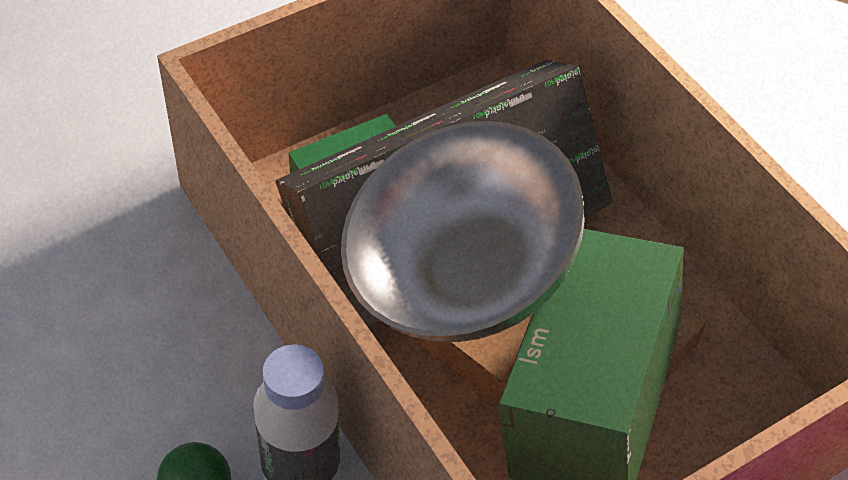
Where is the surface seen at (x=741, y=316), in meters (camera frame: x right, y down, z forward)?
(0.195, 0.047, 0.811)

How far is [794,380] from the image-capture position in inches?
30.91

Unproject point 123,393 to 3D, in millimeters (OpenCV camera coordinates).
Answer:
(-175, 89, 767)

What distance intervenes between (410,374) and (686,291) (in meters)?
0.183

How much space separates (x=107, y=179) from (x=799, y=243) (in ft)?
1.433

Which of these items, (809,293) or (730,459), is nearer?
(730,459)

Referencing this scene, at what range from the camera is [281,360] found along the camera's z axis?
0.657m

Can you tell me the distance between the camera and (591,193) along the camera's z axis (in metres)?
0.823

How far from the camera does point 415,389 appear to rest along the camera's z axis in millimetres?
772

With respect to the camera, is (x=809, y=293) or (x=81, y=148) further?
(x=81, y=148)

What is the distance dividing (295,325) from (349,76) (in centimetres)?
19.4

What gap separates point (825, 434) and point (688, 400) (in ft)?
0.386

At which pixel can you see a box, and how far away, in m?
(594, 363), 0.664 m

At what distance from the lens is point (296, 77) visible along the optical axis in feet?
2.732

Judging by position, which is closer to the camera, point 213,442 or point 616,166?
point 213,442

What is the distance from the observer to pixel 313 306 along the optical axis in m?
0.696

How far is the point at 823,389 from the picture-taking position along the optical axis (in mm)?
771

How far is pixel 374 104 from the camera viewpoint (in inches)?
35.36
